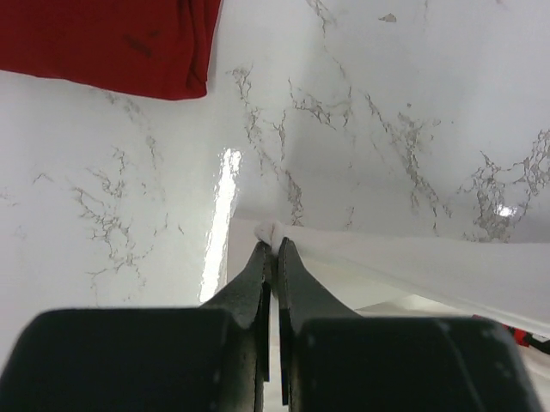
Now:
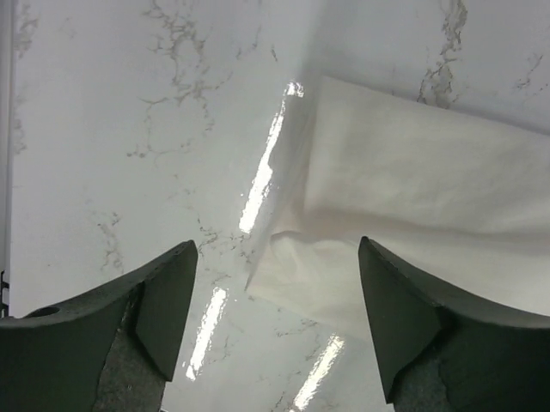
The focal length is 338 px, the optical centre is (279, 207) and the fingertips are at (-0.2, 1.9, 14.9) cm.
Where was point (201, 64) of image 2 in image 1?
[129, 243]
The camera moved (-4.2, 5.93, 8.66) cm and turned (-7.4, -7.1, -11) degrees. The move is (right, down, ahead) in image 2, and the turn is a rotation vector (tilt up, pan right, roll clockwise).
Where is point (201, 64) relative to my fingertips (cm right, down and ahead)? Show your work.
Same point in image 1: (129, 243)
Lens distortion: small
Corrected for the turn = (129, 243) rotated by (7.4, 7.1, 11) degrees = (177, 175)
Shift in y = 175 - 64 = 111 px
Pixels from centre = 175 - 207 = -32 px
Depth = (focal length · move down - pixels from centre · move ahead) / shift = (338 · 5.93 - (-32) · 8.66) / 111 = (2004.34 - (-277.12)) / 111 = 2281.46 / 111 = 20.6 cm
Right of the camera = (x - centre x) · depth / focal length = (201 - 279) · 20.6 / 338 = -4.8 cm
Down from the camera = (y - centre y) · depth / focal length = (64 - 207) · 20.6 / 338 = -8.7 cm
Offset = (right, down, depth) - fingertips = (-4.8, -8.7, 20.6) - (-0.2, 1.9, 14.9) = (-4.6, -10.6, 5.7) cm
If I closed now, would that point be between the fingertips? no
